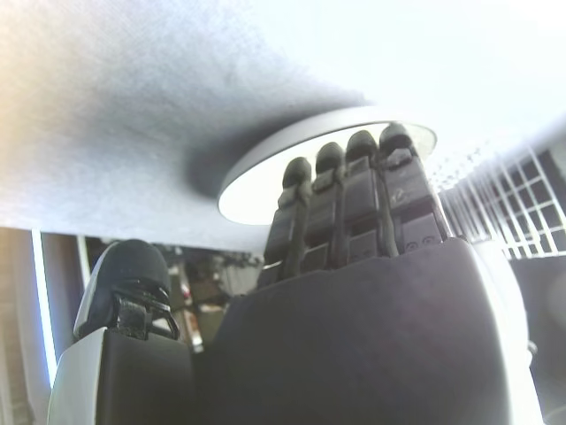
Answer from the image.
which is deeper the spot at pixel (113, 66) or the spot at pixel (171, 90)
Use a full sentence.
=> Ranking the spot at pixel (113, 66) and the spot at pixel (171, 90) by depth, the farther comes out as the spot at pixel (171, 90).
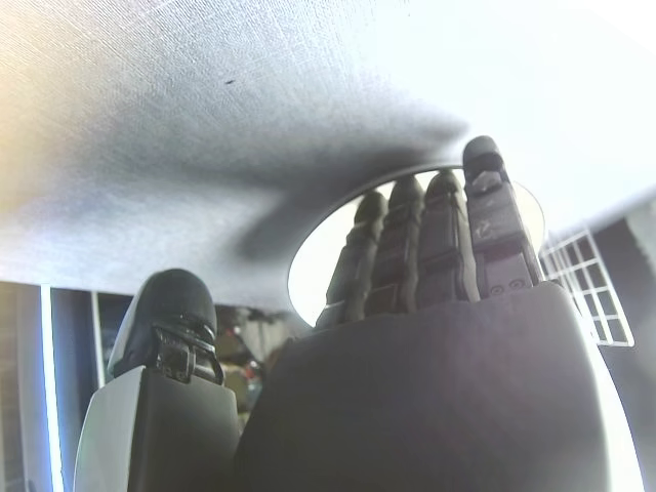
which is deeper the spot at pixel (151, 169) or the spot at pixel (240, 72)
Use a full sentence.
=> Ranking the spot at pixel (151, 169) and the spot at pixel (240, 72) by depth, the farther comes out as the spot at pixel (151, 169).
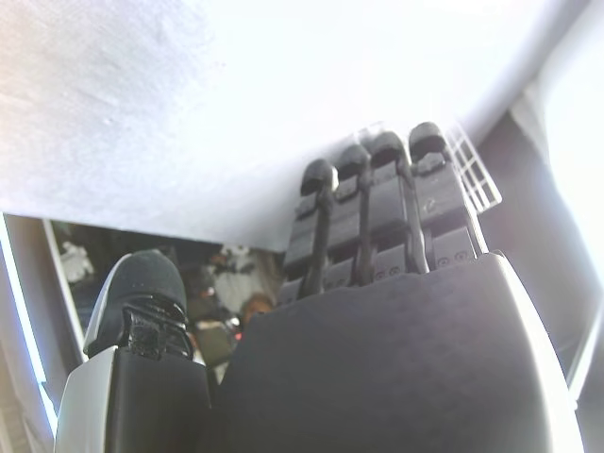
which is deeper the spot at pixel (80, 23) or the spot at pixel (376, 47)
Use a full sentence.
=> Ranking the spot at pixel (80, 23) and the spot at pixel (376, 47) by depth, the farther comes out as the spot at pixel (376, 47).
